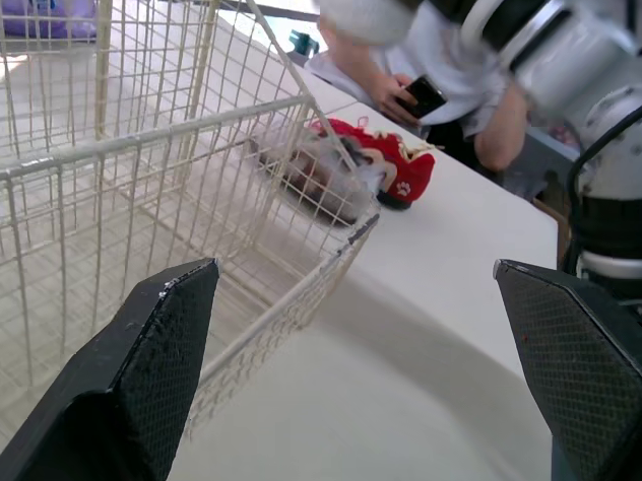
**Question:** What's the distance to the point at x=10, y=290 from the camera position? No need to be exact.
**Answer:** Around 226 millimetres.

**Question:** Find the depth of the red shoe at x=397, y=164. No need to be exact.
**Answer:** Roughly 449 millimetres.

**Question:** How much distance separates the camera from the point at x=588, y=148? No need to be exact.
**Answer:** 238 millimetres, roughly.

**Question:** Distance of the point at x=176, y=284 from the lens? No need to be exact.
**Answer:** About 77 millimetres from the camera.

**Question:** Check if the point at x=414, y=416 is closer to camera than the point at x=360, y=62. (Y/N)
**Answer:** Y

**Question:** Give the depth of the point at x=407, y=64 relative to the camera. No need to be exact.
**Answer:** I'd estimate 959 millimetres.

